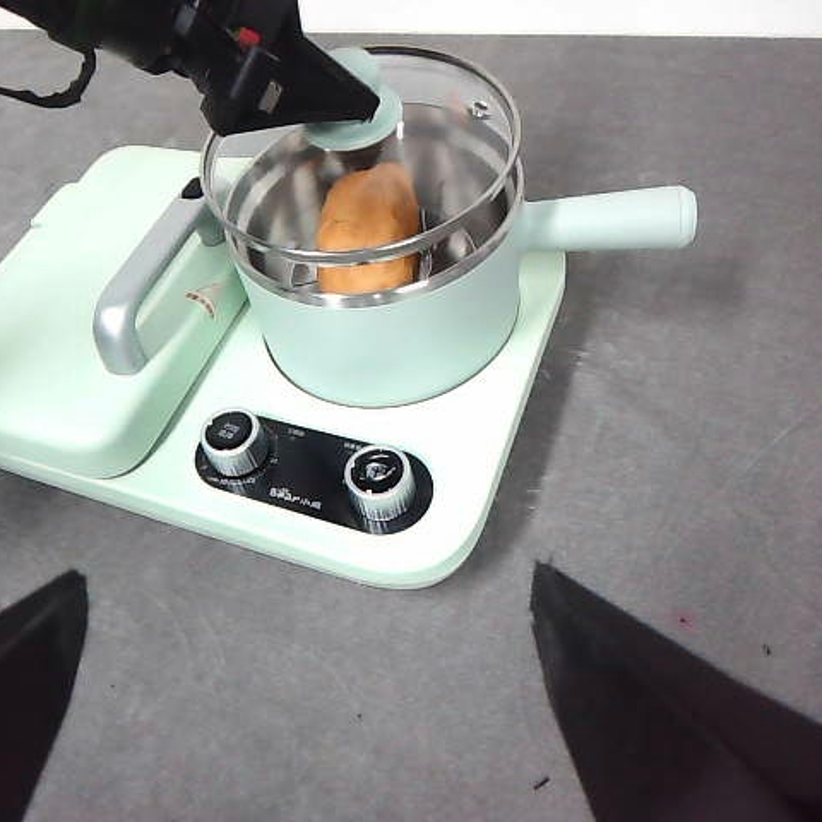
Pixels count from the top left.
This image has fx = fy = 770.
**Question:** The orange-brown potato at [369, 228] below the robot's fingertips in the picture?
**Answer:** No.

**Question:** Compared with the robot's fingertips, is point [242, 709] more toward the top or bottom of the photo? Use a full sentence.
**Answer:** Point [242, 709] is nearer the bottom of the photo than the robot's fingertips.

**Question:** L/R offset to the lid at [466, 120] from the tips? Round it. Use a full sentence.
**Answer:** Measured sideways from the fingers, the position of the lid at [466, 120] is 0.08 m to the right.

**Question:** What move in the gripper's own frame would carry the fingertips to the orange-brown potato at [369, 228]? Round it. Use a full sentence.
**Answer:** The fingertips will meet the orange-brown potato at [369, 228] after a gripper-frame move of 0.03 m to the right, 0.02 m up and 0.30 m forward.

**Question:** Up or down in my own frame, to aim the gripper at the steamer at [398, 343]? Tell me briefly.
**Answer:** It's down.

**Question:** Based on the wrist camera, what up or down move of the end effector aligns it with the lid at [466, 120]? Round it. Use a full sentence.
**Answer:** Looking through the wrist camera, the vertical separation between the gripper's forward line and the lid at [466, 120] is 0.07 m up.

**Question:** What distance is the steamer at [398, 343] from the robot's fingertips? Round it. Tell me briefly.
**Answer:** The steamer at [398, 343] lies roughly 0.27 m from the fingertips.

